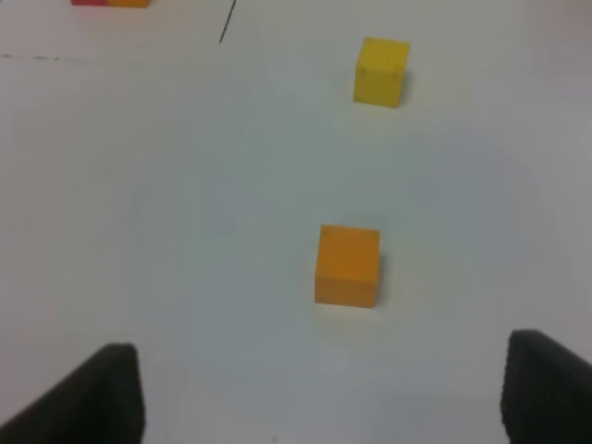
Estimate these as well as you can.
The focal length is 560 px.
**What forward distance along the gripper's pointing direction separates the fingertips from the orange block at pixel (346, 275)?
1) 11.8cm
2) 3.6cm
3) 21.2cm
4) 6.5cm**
3

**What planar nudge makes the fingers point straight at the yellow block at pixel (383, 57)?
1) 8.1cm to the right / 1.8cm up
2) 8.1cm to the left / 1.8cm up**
1

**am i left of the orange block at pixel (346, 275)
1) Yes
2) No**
1

